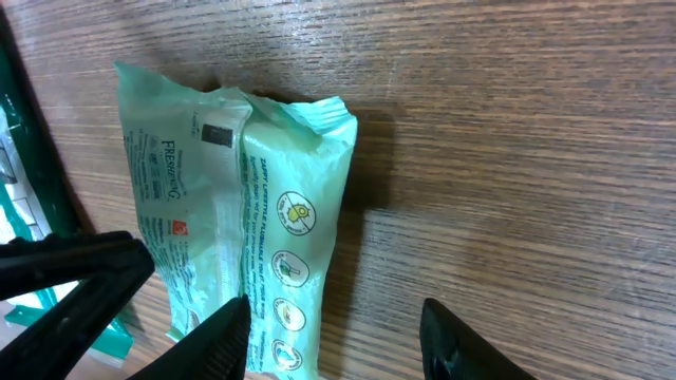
Query: Tell me the distance from the viewpoint to the point at (538, 163). [metres] Digits only.
Result: 0.082
Query: What's the spatial distance between the point at (271, 132) and the point at (526, 37) in metres? Digits only.
Result: 0.064
Query: What distance is the point at (526, 37) from the camera at in metres? Digits only.
Result: 0.074
Query: Estimate how far from the lens the point at (619, 113) is. [metres] Digits only.
Result: 0.072
Query: From this vantage point, how far off is the point at (271, 132) in metres? Digits only.
Result: 0.092
